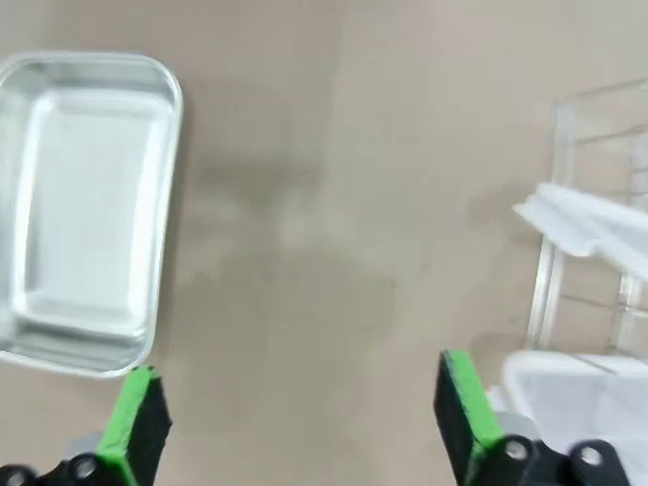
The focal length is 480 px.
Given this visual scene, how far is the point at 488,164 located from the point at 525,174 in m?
0.032

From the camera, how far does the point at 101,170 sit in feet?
0.956

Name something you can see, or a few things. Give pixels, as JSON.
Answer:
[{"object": "wire rack", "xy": [588, 302]}, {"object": "clear plastic lids", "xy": [588, 230]}]

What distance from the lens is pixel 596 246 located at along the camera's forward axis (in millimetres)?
204

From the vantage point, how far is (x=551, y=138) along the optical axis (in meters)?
0.334

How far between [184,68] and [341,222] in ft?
0.482

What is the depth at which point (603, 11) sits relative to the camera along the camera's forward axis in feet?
1.108

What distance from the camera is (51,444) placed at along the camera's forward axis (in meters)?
0.295

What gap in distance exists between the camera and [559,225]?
0.745ft

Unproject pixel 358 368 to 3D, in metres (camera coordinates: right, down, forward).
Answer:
(0.024, 0.086, 0.322)

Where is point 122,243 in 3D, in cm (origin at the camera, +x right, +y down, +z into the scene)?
(-13.2, 0.0, 29.6)

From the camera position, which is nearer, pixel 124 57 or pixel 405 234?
pixel 124 57

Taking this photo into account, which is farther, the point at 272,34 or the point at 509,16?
the point at 509,16

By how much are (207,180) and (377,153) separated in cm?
11.4

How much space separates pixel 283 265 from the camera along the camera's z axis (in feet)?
1.020

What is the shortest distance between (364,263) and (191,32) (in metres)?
0.196

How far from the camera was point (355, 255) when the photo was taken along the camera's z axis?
31.7 centimetres

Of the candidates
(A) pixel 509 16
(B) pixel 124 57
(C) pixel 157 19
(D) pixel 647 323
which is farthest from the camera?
(D) pixel 647 323
